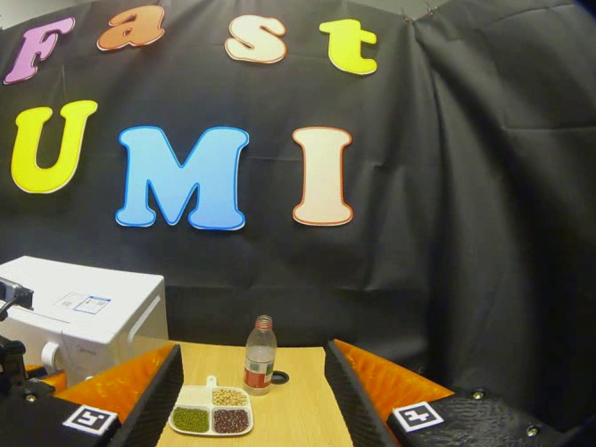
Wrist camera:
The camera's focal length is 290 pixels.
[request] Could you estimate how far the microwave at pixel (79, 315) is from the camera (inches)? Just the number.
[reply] 12.6
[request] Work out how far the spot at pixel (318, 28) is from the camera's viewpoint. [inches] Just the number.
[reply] 28.9
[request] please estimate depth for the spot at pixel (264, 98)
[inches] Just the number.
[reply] 27.9
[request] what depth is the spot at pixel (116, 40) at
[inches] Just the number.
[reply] 22.0
